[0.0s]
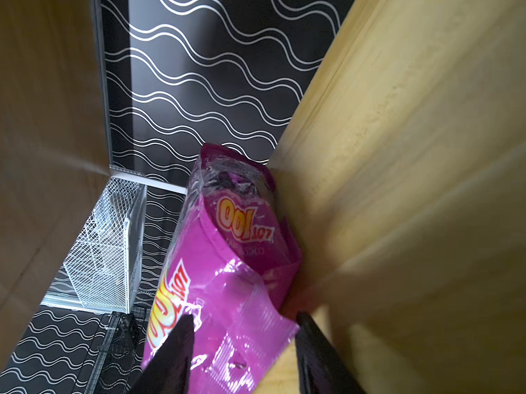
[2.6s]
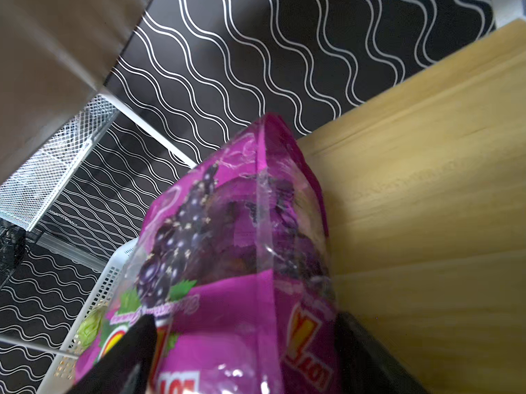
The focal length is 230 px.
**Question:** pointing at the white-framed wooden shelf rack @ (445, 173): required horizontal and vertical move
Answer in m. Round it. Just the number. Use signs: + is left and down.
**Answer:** (-0.11, -0.04)

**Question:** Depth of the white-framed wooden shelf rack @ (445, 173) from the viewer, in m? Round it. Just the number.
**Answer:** 0.12

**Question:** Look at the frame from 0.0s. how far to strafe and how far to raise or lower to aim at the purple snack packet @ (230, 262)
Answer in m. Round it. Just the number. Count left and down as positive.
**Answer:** (+0.01, -0.02)

